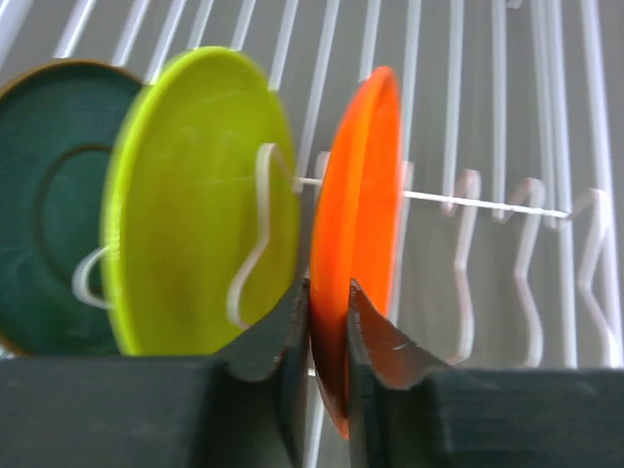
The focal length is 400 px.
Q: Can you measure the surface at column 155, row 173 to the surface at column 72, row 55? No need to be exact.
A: 248 mm
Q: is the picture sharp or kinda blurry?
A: it's a bit soft and blurry overall.
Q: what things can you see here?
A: three plates, a white wire dish rack, dark gripper fingers
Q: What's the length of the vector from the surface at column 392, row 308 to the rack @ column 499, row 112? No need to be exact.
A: 164 mm
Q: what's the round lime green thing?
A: a plate
